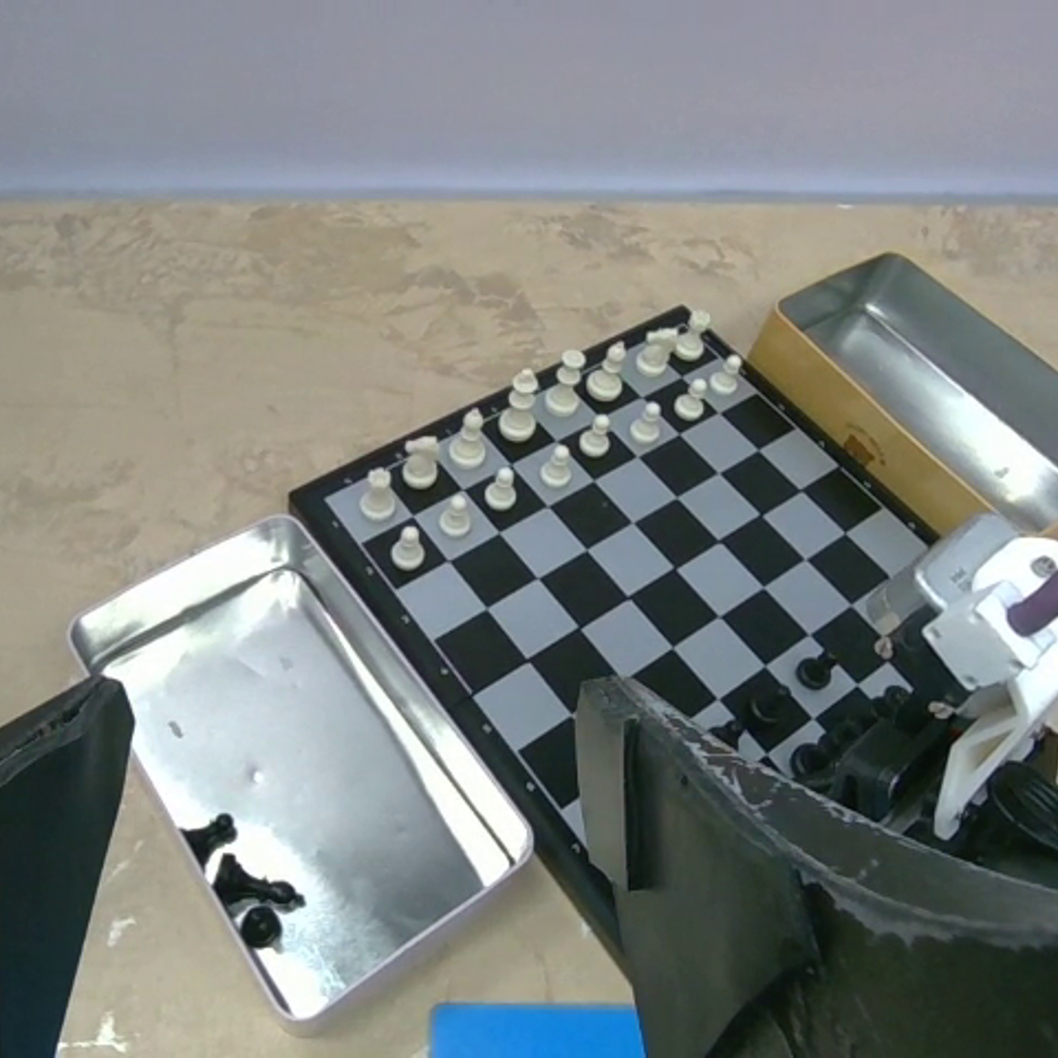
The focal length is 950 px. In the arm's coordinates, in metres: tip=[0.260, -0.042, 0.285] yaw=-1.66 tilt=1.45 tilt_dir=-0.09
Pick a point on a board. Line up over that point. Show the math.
Board: at (684, 571)
Spot straight below the gripper: (350, 986)
Offset right in the picture ≈ 0.159 m
Offset up in the picture ≈ 0.197 m
Picture right, in the arm's axes = (cos(yaw), sin(yaw)) = (cos(-1.66), sin(-1.66)) = (-0.089, -0.996)
Picture up, in the arm's axes = (-sin(yaw), cos(yaw)) = (0.996, -0.089)
Move = offset right * picture right + offset up * picture up = 0.159 * (-0.089, -0.996) + 0.197 * (0.996, -0.089) = (0.182, -0.176) m
Target = tip + move = (0.260, -0.042) + (0.182, -0.176) = (0.442, -0.218) m
Distance to move = sqrt(0.182^2 + (-0.176)^2) = 0.253 m
Lined up before the move (within 0.02 m)? 0.253 >= 0.02, so no
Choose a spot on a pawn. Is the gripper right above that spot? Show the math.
Pawn: at (691, 406)
Spot straight below the gripper: (350, 986)
Offset right in the picture ≈ 0.179 m
Offset up in the picture ≈ 0.303 m
Picture right, in the arm's axes = (cos(yaw), sin(yaw)) = (cos(-1.66), sin(-1.66)) = (-0.089, -0.996)
Picture up, in the arm's axes = (-sin(yaw), cos(yaw)) = (0.996, -0.089)
Move = offset right * picture right + offset up * picture up = 0.179 * (-0.089, -0.996) + 0.303 * (0.996, -0.089) = (0.286, -0.205) m
Target = tip + move = (0.260, -0.042) + (0.286, -0.205) = (0.546, -0.247) m
Distance to move = sqrt(0.286^2 + (-0.205)^2) = 0.352 m
Lined up (within 0.02 m)? 0.352 >= 0.02, so no
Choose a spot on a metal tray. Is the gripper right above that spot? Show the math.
Metal tray: at (294, 728)
Spot straight below the gripper: (350, 986)
Offset right in the picture ≈ -0.029 m
Offset up in the picture ≈ 0.115 m
Picture right, in the arm's axes = (cos(yaw), sin(yaw)) = (cos(-1.66), sin(-1.66)) = (-0.089, -0.996)
Picture up, in the arm's axes = (-sin(yaw), cos(yaw)) = (0.996, -0.089)
Move = offset right * picture right + offset up * picture up = -0.029 * (-0.089, -0.996) + 0.115 * (0.996, -0.089) = (0.117, 0.019) m
Target = tip + move = (0.260, -0.042) + (0.117, 0.019) = (0.377, -0.023) m
Distance to move = sqrt(0.117^2 + 0.019^2) = 0.119 m
Lined up (within 0.02 m)? 0.119 >= 0.02, so no
